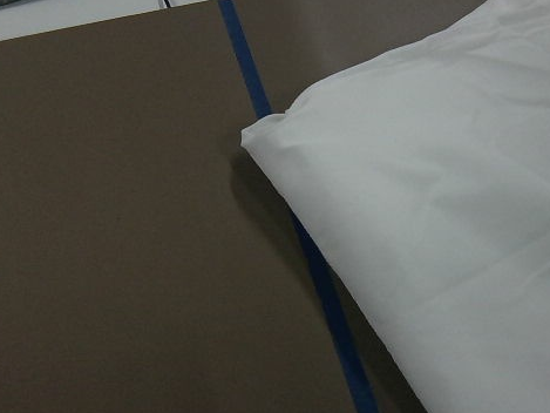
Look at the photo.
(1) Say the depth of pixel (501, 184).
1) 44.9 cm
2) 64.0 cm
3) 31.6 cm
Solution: 3)
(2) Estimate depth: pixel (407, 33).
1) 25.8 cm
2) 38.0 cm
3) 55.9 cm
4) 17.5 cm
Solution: 2)
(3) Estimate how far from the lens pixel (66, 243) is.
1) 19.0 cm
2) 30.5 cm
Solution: 2)
